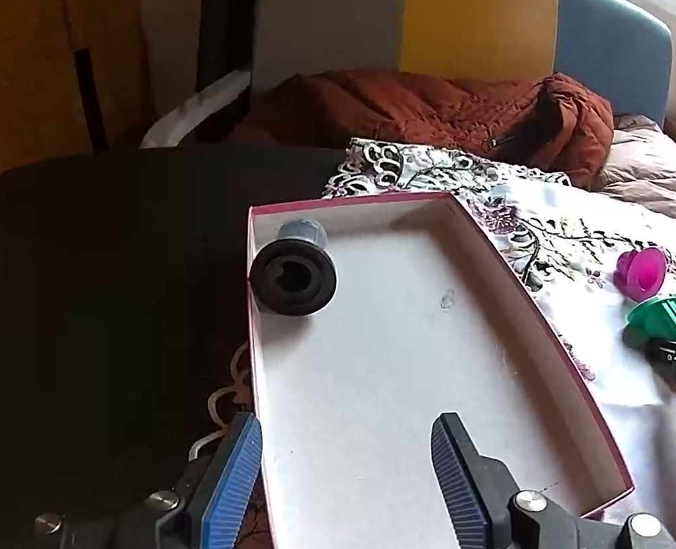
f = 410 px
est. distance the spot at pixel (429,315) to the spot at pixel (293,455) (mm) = 142
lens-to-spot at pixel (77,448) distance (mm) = 207
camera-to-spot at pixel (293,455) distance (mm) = 210
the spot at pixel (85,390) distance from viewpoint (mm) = 242
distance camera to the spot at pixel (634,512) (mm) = 168
